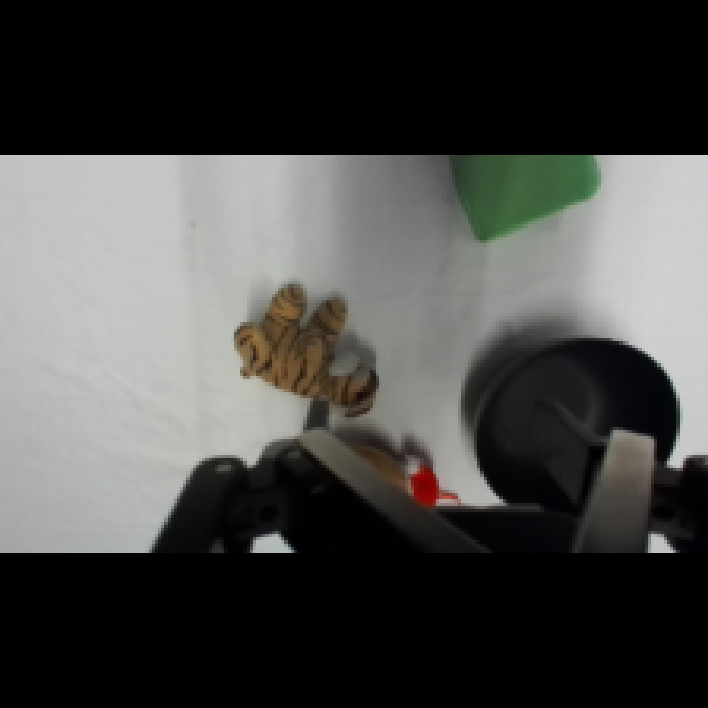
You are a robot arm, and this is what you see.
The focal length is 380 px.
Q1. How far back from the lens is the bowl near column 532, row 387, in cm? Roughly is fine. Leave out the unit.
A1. 38

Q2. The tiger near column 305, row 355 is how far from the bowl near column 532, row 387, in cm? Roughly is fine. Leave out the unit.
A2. 23

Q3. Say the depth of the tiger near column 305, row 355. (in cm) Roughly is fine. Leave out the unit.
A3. 32

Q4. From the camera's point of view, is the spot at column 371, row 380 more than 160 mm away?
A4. Yes.

